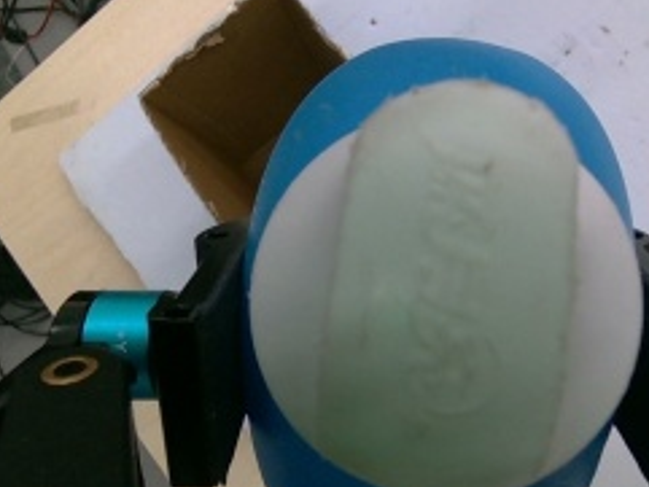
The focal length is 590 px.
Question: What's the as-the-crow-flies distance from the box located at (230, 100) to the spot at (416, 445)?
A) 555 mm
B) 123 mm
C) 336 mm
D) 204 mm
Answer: C)

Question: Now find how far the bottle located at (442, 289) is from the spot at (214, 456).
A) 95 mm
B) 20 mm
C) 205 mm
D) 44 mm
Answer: D)

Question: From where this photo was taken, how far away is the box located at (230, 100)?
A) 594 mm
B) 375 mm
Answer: B)

